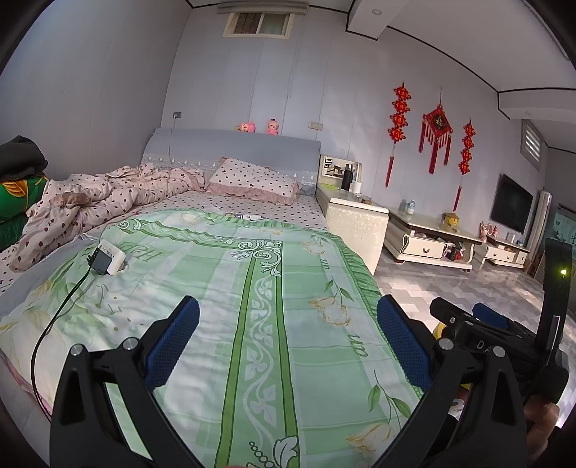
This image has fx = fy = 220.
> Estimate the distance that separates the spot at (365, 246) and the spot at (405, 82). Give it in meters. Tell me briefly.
Looks like 2.28 m.
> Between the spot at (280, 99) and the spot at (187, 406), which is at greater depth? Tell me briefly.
The spot at (280, 99) is the farther one.
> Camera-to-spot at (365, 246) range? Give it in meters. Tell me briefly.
Maybe 1.50 m.
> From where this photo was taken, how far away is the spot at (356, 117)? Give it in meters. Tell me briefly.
It's about 2.24 m away.
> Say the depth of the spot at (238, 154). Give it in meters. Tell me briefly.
About 2.09 m from the camera.
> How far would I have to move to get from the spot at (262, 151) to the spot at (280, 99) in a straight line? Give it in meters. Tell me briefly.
My estimate is 0.72 m.
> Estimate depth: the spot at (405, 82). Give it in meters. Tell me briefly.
Maybe 2.03 m.
